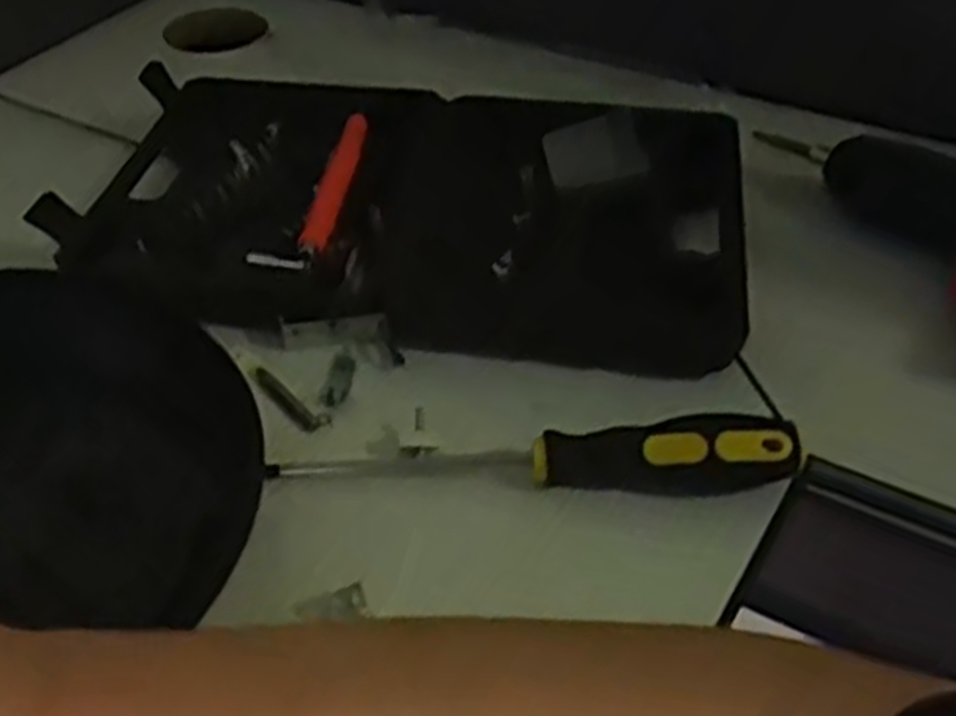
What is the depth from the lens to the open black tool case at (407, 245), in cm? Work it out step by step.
Edges: (27, 213), (747, 276)
True size parallel to the image plane ≈ 39.2 cm
Size in pixels = √((747 - 27)² + (276 - 213)²) = 723 px
Focal length ≈ 1070 px
Depth = focal length · true size / size in pixels = 1070 · 39.2 / 723 = 58.0 cm
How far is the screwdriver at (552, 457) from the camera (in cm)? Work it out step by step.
Edges: (268, 464), (800, 464)
True size parallel to the image plane ≈ 22.0 cm
Size in pixels = 800 - 268 = 532 px
Depth = focal length · true size / size in pixels = 1070 · 22.0 / 532 = 44.2 cm
